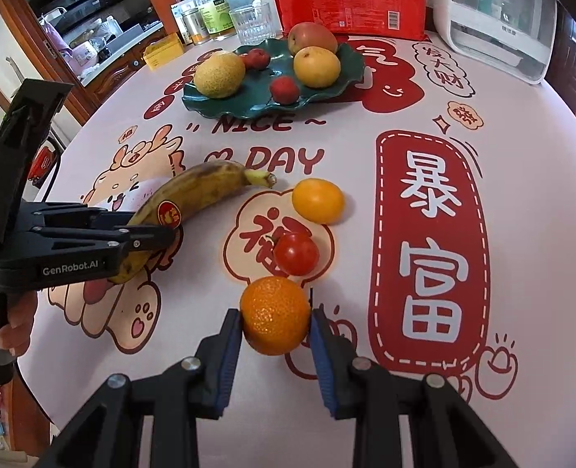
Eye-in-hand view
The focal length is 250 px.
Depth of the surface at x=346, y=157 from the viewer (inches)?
Depth: 8.2 inches.
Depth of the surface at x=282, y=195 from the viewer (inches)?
Depth: 7.8 inches.
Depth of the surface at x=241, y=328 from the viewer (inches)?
Depth: 4.2 inches.
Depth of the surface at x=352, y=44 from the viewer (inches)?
Depth: 13.4 inches.
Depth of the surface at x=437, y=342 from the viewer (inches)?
Depth: 5.0 inches.
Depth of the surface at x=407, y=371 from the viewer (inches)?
Depth: 4.9 inches.
